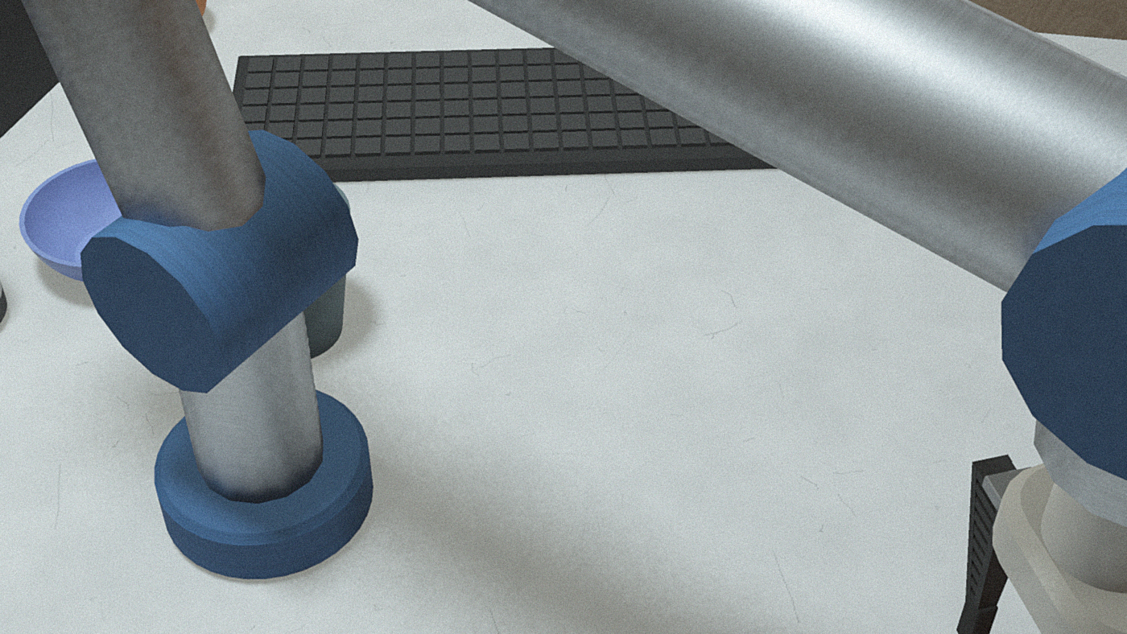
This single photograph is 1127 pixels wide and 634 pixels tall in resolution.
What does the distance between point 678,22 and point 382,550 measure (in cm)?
42.1

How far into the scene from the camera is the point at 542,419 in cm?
81.4

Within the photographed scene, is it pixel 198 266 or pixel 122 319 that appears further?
pixel 122 319

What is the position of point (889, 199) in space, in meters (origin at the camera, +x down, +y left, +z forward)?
(-0.030, -0.084, 0.387)

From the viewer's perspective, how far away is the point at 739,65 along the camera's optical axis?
391 millimetres

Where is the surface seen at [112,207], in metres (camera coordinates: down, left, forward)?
(-0.068, 0.278, 0.923)

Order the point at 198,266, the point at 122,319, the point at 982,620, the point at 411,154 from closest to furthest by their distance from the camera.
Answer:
the point at 982,620, the point at 198,266, the point at 122,319, the point at 411,154

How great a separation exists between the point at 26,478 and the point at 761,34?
0.538m

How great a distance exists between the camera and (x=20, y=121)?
1003 mm

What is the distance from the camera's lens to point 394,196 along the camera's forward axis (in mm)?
950

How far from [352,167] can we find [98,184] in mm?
155

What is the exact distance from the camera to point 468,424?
2.659 ft

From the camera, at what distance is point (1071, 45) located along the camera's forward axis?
1.082 meters

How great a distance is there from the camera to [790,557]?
0.748m

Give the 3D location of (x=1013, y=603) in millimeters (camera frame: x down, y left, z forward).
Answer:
(140, -219, 729)

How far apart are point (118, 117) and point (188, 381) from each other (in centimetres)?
12.3

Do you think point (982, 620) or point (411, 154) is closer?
point (982, 620)

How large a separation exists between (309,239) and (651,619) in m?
0.247

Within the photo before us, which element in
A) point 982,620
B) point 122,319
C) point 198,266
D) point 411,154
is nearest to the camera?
point 982,620

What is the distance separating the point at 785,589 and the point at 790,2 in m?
0.414

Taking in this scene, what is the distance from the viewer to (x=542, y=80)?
1016 millimetres

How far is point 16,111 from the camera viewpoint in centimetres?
99.9

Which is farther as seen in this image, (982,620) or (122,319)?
(122,319)
